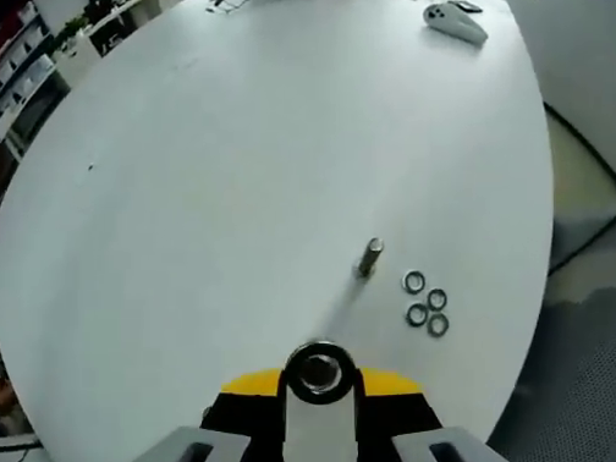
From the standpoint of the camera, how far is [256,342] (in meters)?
0.18

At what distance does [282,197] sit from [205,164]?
0.10 m

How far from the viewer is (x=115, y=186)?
0.26 metres

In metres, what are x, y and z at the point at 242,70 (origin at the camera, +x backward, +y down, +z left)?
(-0.316, -0.235, 0.095)

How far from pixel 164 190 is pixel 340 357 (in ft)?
0.79

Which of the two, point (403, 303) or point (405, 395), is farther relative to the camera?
point (403, 303)

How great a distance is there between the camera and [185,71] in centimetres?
34.1

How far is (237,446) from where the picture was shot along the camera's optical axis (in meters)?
0.05

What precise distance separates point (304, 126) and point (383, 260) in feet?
0.52

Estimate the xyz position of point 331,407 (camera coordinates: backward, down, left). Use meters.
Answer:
(-0.162, 0.133, -0.017)

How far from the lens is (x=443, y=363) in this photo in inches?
6.53

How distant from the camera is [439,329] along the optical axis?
0.18 m

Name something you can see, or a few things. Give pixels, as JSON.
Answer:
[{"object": "washer", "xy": [319, 370]}]

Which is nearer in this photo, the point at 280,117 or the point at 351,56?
the point at 280,117

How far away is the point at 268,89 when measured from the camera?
29.0 centimetres

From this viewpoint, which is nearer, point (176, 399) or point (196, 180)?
point (176, 399)

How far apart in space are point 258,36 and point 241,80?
153 millimetres

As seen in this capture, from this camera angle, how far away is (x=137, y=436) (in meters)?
0.15
